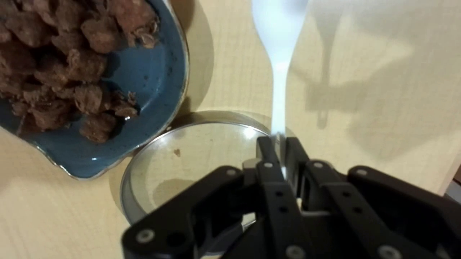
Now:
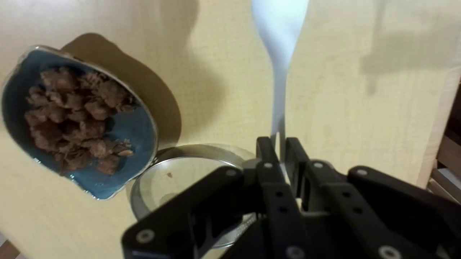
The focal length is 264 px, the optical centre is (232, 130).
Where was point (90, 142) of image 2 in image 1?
[76, 89]
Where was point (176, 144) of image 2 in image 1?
[197, 109]
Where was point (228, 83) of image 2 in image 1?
hidden
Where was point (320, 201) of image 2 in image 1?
on the gripper
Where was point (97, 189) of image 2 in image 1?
[76, 163]
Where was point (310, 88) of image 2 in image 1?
[376, 48]
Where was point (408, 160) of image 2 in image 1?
[445, 150]
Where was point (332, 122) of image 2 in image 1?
[387, 95]
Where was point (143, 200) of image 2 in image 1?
[131, 188]
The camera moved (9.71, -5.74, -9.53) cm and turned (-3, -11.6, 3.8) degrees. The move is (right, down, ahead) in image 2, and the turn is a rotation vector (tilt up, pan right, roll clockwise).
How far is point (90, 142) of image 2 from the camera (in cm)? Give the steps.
In image 1: (76, 89)
Lens distortion: small
Corrected for the turn = (76, 89) rotated by (3, 11.6, -3.8) degrees = (138, 87)
Parallax in y = 87 - 142 = -55 px
Pixels from centre = 87 - 130 = -43 px
Depth = (focal length × move down - pixels from centre × move ahead) / parallax = (264 × (-5.74) - (-43) × (-9.53)) / (-55) = (-1515.36 - 409.79) / (-55) = -1925.15 / (-55) = 35.0 cm
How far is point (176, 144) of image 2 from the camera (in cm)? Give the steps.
In image 1: (197, 109)
Lens distortion: small
Corrected for the turn = (197, 109) rotated by (3, 11.6, -3.8) degrees = (249, 96)
Parallax in x = 249 - 176 = 73 px
Pixels from centre = 249 - 232 = 17 px
Depth = (focal length × move right - pixels from centre × move ahead) / parallax = (264 × 9.71 - 17 × (-9.53)) / 73 = (2563.44 - (-162.01)) / 73 = 2725.45 / 73 = 37.3 cm
